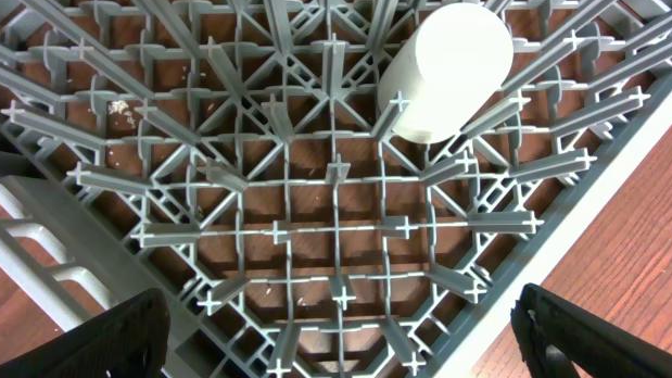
i need the depth for pixel (397, 127)
I need it in millimetres. Reply in plain English. That's 263 mm.
If I drew a straight line from pixel (534, 27) to pixel (397, 127), how long would it be, in millimetres? Reply in plain English. I get 169 mm.
Tell me how far it is between pixel (396, 87) and pixel (122, 54). I need it in millimetres. Reply in plain English. ~223 mm
How far back from the lens is pixel (534, 27), in millimetres? Reply in plain English. Around 310 mm.
